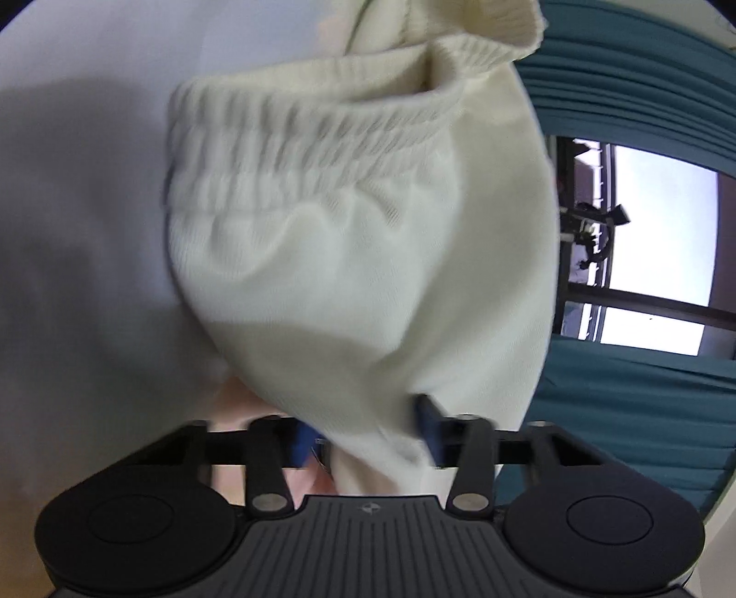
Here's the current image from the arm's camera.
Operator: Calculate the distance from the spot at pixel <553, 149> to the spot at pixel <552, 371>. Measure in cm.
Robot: roughly 113 centimeters
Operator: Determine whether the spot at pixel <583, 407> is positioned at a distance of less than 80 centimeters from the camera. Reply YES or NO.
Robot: NO
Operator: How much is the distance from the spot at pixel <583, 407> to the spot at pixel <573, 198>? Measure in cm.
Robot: roughly 109 centimeters
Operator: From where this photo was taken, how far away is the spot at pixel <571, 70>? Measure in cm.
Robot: roughly 112 centimeters
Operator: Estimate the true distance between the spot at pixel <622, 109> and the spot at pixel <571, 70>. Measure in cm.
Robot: roughly 31 centimeters
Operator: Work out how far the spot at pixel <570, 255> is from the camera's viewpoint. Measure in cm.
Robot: roughly 153 centimeters
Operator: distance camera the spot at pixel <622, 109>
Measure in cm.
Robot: roughly 106 centimeters
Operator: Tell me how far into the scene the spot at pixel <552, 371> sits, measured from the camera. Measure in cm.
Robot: roughly 155 centimeters
